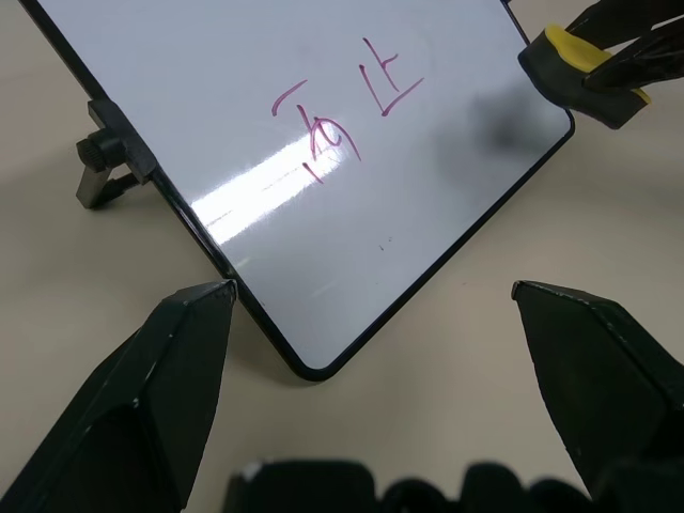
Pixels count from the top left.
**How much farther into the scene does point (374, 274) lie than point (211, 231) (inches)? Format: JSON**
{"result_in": 1.3}

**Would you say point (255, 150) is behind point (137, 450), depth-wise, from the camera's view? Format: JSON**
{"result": true}

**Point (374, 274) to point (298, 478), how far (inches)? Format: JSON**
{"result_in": 6.1}

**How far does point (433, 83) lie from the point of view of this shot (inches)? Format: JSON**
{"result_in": 9.7}

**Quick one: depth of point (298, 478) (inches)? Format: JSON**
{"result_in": 1.9}

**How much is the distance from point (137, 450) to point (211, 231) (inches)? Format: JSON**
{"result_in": 4.6}

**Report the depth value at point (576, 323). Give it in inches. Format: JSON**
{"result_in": 3.1}

